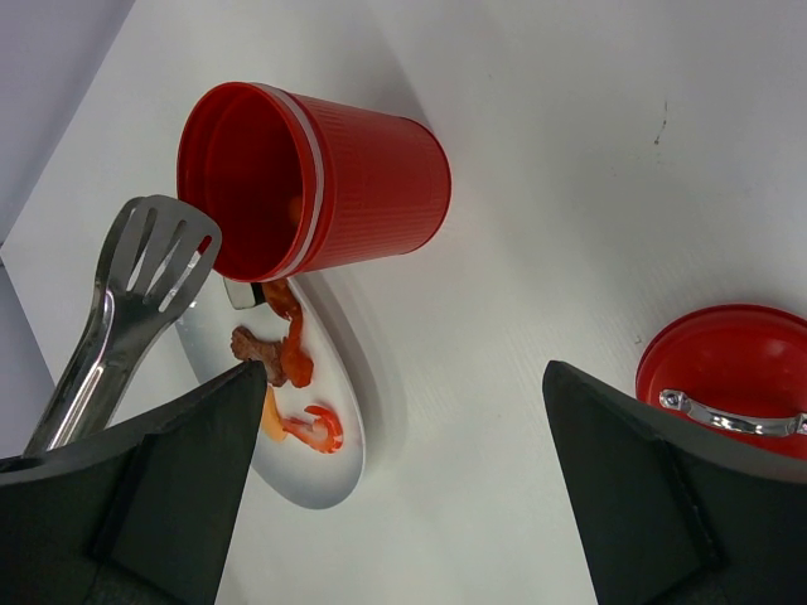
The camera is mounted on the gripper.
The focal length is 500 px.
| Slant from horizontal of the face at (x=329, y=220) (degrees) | 87 |
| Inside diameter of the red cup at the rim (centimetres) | 10.0 |
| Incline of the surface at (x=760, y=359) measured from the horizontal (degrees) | 9 |
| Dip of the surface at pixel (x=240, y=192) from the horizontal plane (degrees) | 85 |
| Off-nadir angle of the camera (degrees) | 35 |
